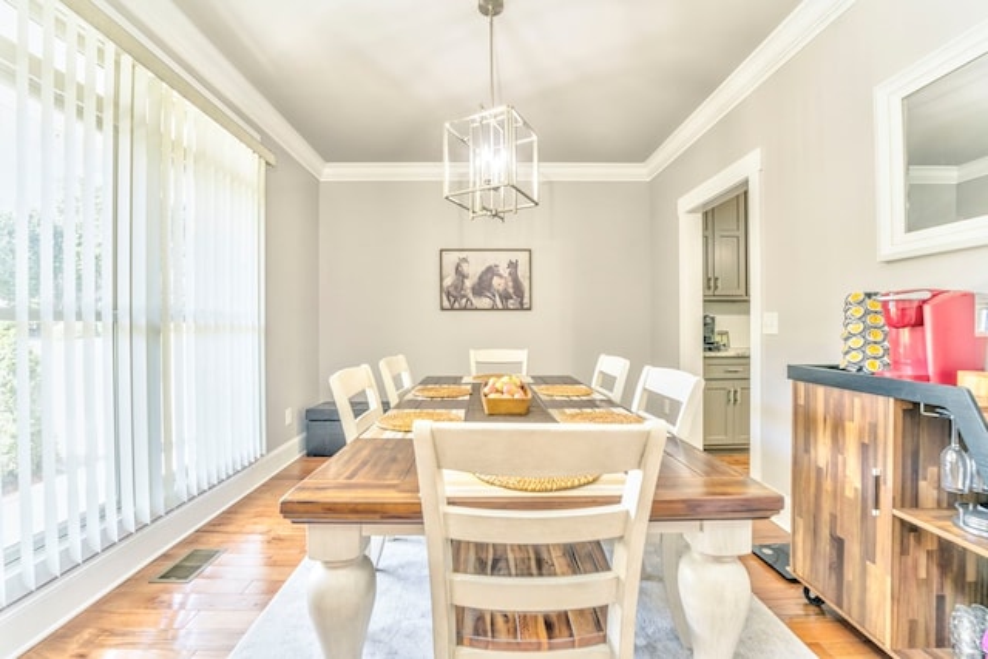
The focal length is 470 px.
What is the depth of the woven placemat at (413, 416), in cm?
166.8
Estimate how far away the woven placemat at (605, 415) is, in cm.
167.0
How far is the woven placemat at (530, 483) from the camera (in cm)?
102.7
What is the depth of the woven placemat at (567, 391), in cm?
223.8
